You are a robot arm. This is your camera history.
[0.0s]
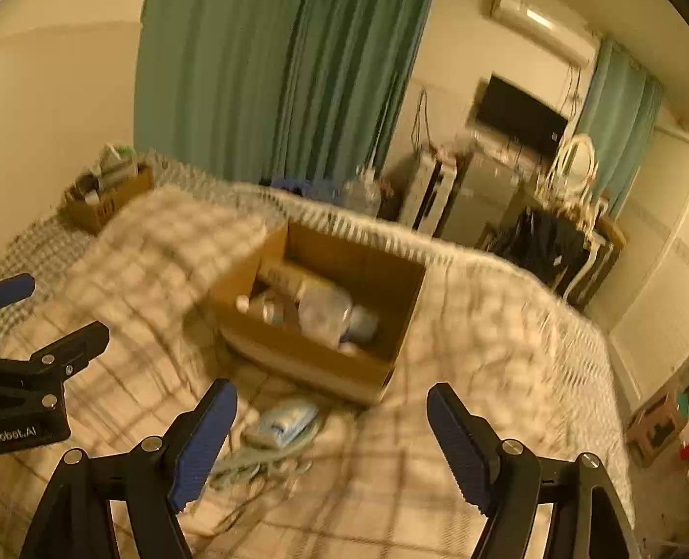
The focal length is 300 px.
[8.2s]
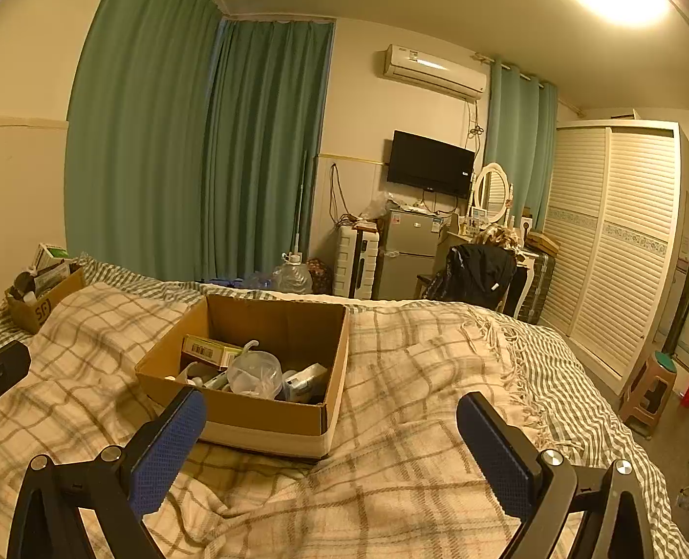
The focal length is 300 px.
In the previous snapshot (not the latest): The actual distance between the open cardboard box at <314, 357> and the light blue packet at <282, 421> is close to 7.5 centimetres.
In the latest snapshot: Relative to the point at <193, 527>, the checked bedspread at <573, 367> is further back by 32.6 centimetres.
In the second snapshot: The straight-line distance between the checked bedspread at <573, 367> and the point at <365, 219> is 194.1 centimetres.
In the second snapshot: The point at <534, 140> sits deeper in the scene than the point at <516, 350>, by 177.8 centimetres.
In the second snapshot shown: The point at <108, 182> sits 98.2 centimetres from the camera.
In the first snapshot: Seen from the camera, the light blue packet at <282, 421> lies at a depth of 27.7 centimetres.
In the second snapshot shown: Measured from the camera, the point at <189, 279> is 213.0 centimetres away.
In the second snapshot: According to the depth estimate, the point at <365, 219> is 230.2 centimetres from the camera.
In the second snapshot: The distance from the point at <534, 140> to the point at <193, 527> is 325.3 centimetres.
